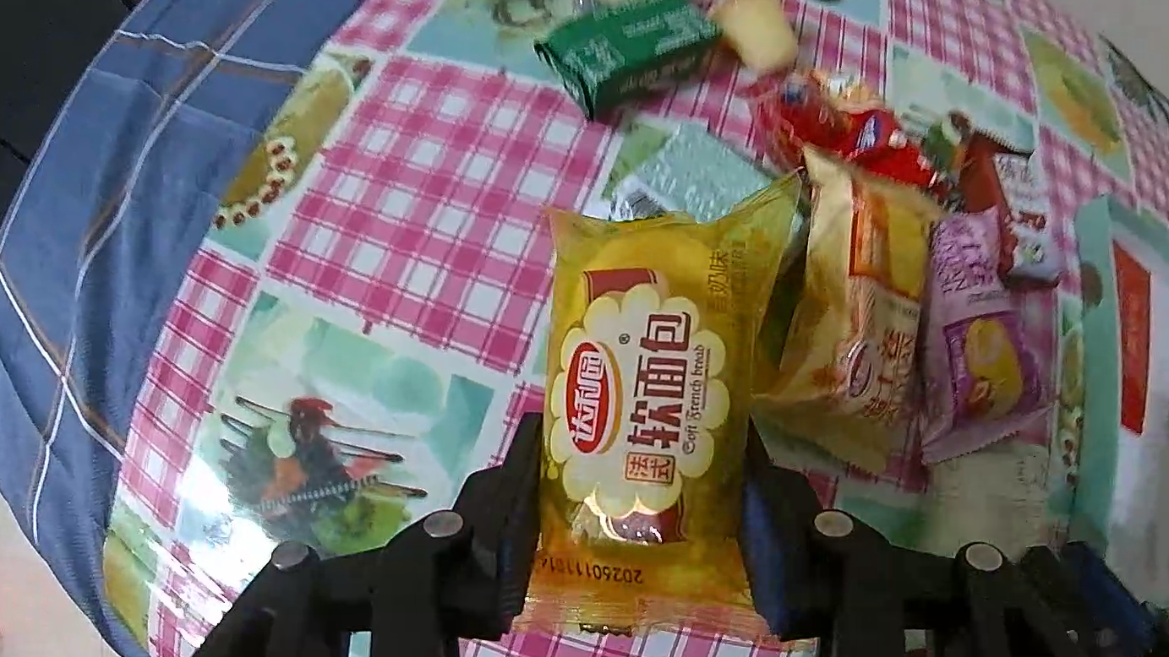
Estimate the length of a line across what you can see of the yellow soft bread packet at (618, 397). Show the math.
Physical span ≈ 3.9 cm
Opposite edges: (547, 393), (749, 407)
Span in the image = √((749 - 547)² + (407 - 393)²) = 202 px
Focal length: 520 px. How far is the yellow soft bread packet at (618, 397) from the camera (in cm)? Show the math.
Depth = focal length · physical span / span in the image = 520 · 3.9 / 202 = 10.0 cm
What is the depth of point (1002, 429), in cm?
16.1
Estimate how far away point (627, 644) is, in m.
0.147
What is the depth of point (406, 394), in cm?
17.2
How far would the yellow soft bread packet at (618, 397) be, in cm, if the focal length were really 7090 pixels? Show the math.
Depth = focal length · physical span / span in the image = 7090 · 3.9 / 202 = 136.9 cm
